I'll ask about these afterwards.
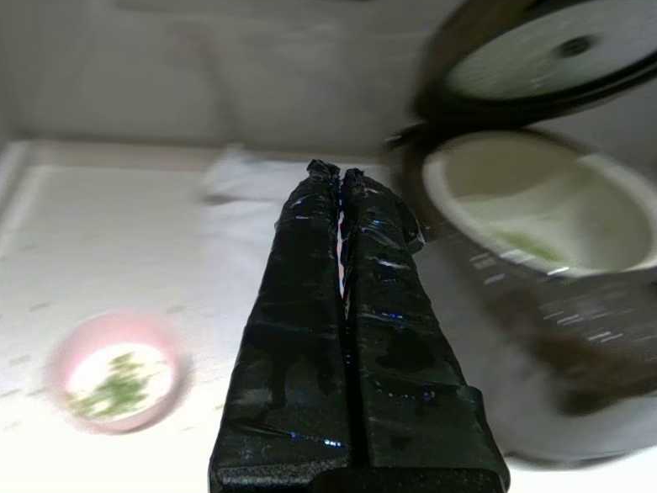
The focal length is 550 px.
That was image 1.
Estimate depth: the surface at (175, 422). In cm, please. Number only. 50.5
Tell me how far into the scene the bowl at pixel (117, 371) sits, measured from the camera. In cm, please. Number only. 52.8
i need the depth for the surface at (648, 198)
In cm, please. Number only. 57.6
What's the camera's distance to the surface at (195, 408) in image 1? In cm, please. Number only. 51.8
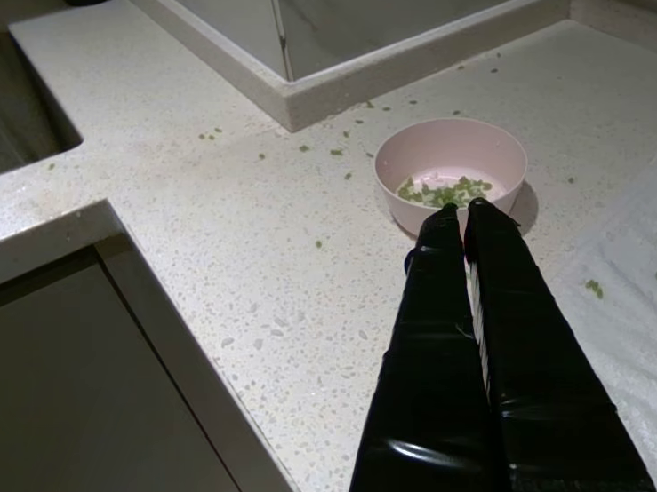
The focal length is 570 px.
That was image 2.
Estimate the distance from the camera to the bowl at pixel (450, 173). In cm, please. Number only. 49.2
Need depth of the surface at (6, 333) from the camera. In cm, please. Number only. 57.1
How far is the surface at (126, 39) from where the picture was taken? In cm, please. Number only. 77.9
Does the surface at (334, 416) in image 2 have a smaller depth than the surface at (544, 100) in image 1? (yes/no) Yes.
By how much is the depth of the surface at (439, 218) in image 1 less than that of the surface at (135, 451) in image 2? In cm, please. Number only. 23.8
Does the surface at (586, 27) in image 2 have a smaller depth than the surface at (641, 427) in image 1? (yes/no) No.
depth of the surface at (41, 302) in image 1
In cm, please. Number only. 57.8
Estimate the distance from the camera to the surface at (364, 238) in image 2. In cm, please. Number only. 45.4
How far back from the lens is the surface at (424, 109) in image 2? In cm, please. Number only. 58.1
